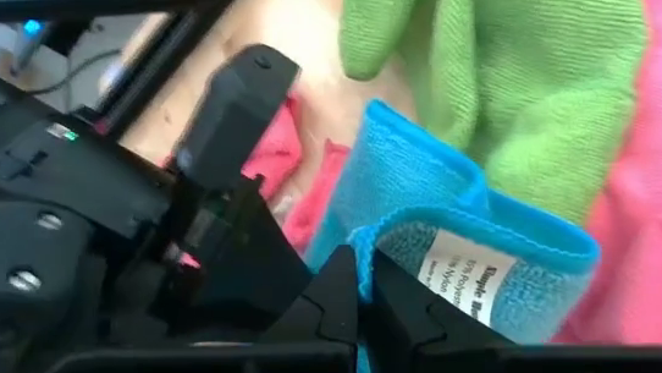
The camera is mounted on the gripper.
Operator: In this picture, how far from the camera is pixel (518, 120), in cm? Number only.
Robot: 15.7
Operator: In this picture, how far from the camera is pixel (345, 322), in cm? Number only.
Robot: 6.4
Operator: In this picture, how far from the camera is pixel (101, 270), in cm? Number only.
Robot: 11.9
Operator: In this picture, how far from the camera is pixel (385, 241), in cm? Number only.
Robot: 9.8
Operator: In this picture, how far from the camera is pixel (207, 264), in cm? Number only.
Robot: 15.0
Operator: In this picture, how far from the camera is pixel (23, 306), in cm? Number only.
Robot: 9.1
